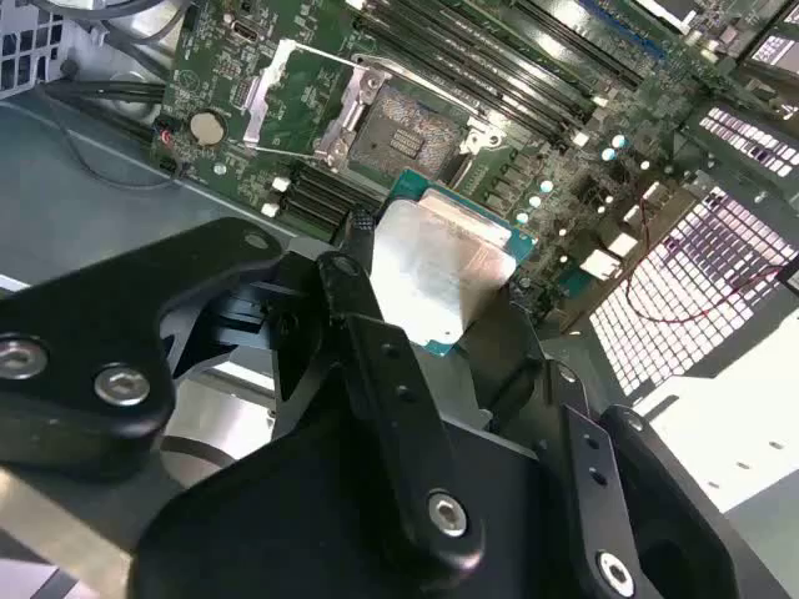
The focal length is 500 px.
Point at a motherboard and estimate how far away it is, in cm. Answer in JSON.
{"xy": [544, 109], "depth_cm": 29.5}
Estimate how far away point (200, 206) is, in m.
0.315
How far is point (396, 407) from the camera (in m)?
0.075
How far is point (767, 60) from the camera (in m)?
0.247
